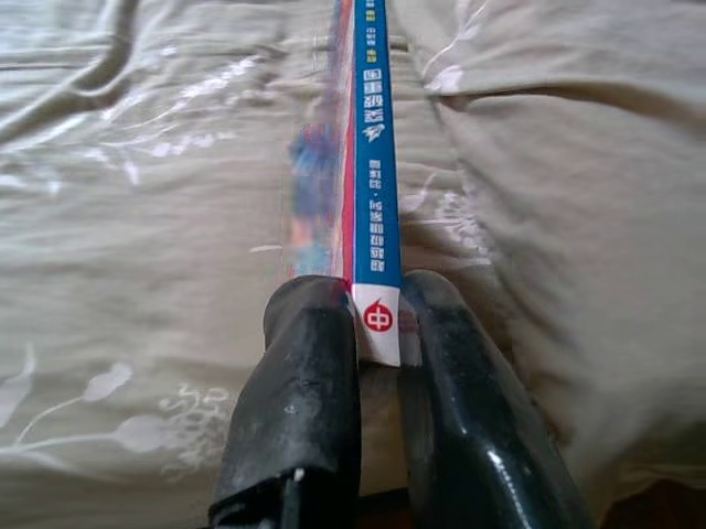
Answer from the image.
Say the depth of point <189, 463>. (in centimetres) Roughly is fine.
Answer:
29
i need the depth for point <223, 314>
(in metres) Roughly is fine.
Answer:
0.31
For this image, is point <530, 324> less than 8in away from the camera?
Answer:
no
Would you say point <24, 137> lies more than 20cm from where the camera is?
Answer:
yes
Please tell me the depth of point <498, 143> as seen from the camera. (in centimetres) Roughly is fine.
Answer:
30
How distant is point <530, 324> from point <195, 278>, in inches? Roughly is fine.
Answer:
9
